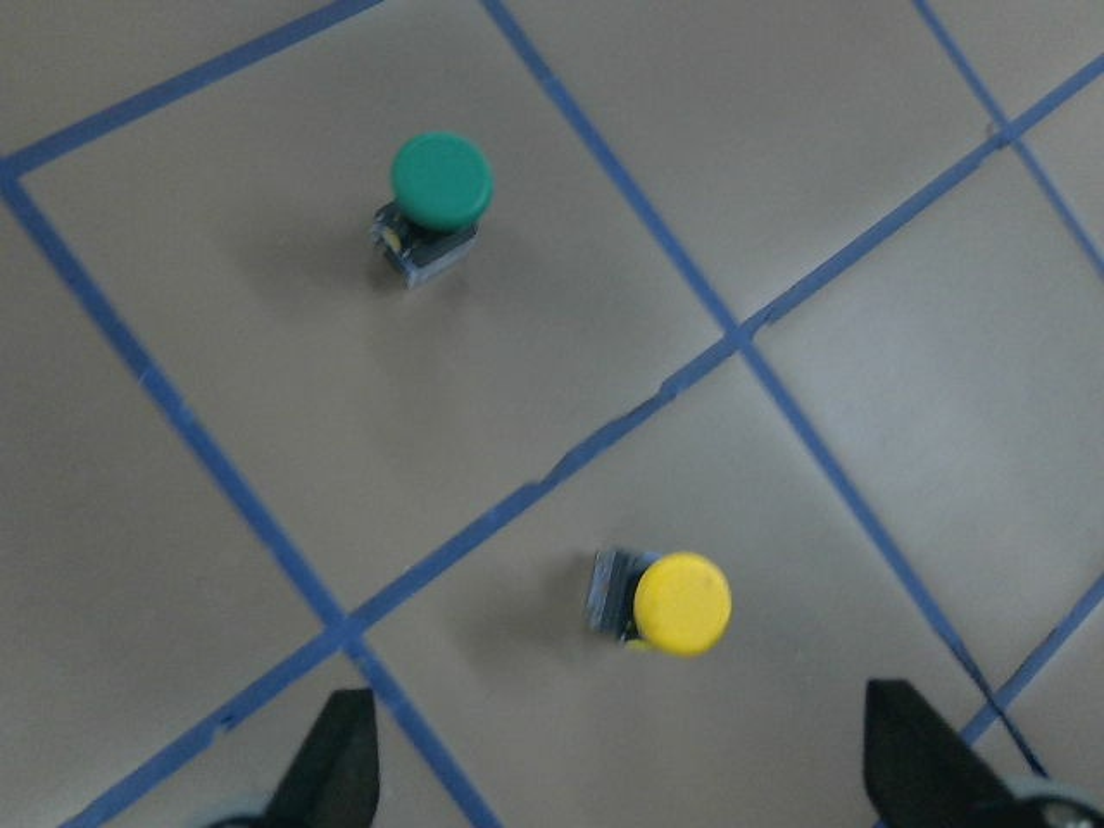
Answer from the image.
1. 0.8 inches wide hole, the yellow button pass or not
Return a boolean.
false
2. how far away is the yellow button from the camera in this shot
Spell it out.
twelve inches
